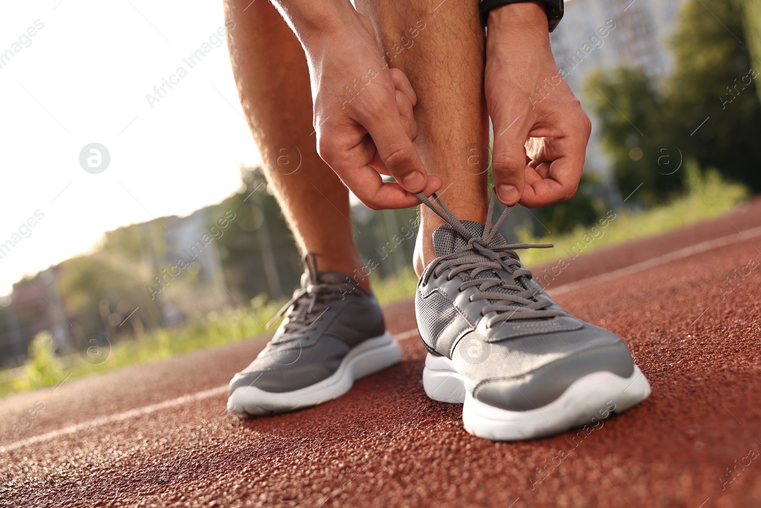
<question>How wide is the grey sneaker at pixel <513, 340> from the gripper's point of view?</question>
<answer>11.3 centimeters.</answer>
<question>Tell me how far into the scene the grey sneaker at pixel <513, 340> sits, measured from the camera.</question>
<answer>49.3 centimeters.</answer>
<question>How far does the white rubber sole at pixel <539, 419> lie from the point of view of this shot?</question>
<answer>44.4 centimeters.</answer>
